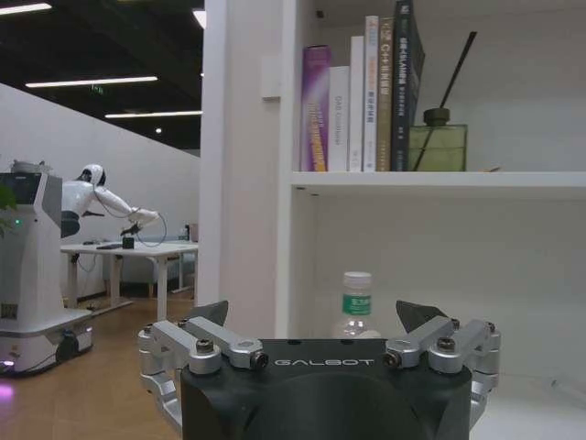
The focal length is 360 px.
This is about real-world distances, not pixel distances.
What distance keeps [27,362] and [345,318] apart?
2.45 m

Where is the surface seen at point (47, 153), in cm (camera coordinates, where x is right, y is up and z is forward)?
(-249.8, 71.7, 366.5)

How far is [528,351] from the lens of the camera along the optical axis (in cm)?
65.5

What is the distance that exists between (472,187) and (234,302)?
0.53 metres

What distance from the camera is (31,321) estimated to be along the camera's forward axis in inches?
87.87

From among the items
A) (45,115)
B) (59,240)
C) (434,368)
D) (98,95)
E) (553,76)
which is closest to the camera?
(434,368)

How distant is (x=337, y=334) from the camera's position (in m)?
0.51

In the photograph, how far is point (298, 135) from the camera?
54.2 cm

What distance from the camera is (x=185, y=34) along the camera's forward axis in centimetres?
565.8

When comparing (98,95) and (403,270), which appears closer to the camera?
(403,270)

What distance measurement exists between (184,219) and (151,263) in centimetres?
194.7

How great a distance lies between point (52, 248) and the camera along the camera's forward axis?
235.7 centimetres

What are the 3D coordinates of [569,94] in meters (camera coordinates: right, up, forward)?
(0.494, 0.230, 0.640)

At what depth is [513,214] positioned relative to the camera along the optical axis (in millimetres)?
658

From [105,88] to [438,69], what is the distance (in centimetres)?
759.0

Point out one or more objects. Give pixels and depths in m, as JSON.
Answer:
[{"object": "white-capped bottle", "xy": [354, 306], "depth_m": 0.502}]

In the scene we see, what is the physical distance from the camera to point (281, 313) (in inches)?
19.96

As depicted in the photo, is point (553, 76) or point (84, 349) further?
point (84, 349)
